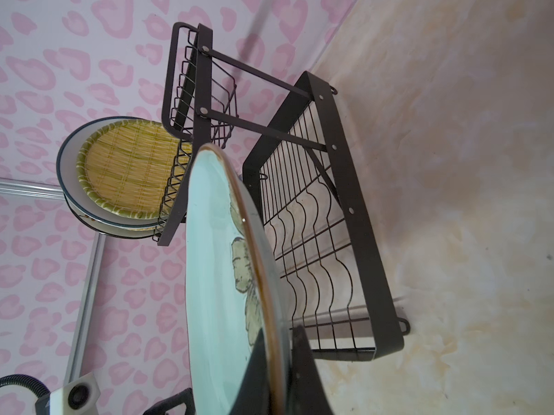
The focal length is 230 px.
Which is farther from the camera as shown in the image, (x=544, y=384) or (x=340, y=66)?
(x=340, y=66)

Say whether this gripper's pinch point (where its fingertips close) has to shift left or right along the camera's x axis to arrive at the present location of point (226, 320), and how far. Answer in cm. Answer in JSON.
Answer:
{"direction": "left", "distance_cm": 3.9}

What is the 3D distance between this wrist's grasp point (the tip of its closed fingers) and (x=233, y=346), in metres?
0.10

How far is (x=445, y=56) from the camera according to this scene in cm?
27.0

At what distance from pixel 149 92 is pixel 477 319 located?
2.235 feet

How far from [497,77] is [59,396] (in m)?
0.52

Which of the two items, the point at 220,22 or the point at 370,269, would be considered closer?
the point at 370,269

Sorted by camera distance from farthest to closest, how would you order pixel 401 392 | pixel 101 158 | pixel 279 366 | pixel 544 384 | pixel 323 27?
1. pixel 323 27
2. pixel 101 158
3. pixel 401 392
4. pixel 544 384
5. pixel 279 366

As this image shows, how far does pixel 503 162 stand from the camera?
215 mm

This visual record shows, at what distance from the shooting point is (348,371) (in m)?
0.34

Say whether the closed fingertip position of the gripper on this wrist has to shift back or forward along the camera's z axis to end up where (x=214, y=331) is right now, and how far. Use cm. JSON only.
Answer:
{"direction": "forward", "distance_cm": 10.3}

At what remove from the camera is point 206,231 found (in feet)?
0.62

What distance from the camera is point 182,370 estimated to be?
0.74 meters

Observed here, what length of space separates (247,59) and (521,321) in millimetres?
568

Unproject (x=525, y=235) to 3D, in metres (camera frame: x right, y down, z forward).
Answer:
(0.213, 0.022, 0.197)

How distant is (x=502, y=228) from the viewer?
0.21 metres

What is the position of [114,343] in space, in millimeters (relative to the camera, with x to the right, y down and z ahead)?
(-479, 378, 687)

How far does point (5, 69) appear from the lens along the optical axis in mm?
470

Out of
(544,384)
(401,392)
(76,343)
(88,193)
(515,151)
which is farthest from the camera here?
(76,343)

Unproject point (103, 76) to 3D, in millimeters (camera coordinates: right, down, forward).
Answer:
(-373, -263, 503)

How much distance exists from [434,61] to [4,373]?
1.05 metres

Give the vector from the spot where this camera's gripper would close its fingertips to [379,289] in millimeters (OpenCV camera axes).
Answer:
(115, 36, 165)

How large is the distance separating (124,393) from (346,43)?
0.97 meters

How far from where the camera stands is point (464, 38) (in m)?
0.26

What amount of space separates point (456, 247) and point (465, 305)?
5.3cm

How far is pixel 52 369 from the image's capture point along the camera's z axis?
0.61m

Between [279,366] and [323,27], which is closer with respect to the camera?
[279,366]
